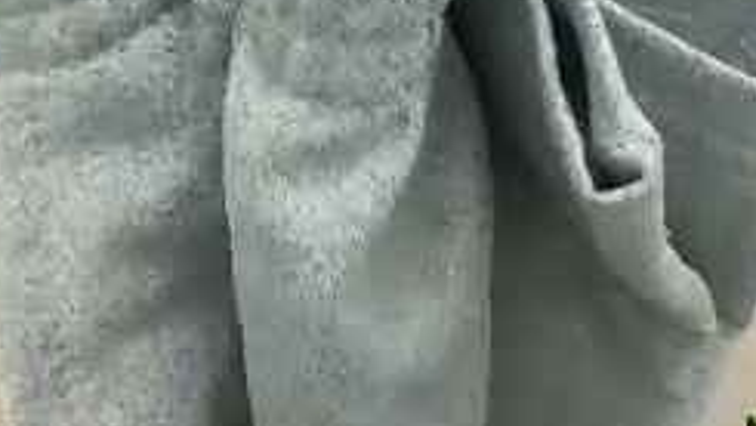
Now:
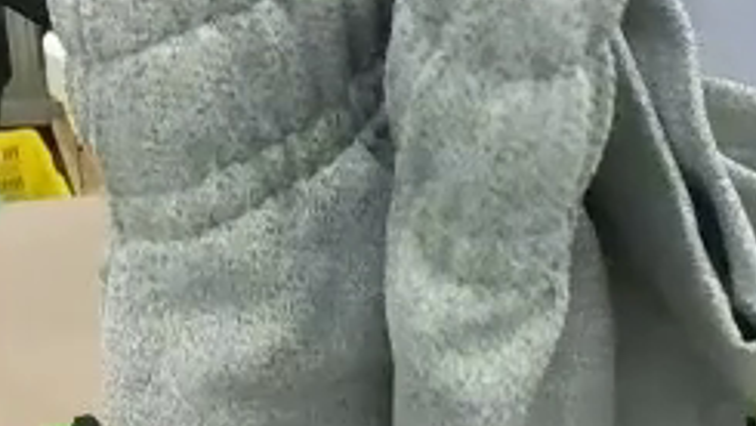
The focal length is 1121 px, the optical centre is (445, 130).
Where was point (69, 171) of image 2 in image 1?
hidden
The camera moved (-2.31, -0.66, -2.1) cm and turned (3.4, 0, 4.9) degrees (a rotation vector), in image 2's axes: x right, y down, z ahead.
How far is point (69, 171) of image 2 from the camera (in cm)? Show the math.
Match in image 1: hidden, so can't triangulate
Depth ≈ 201.4 cm
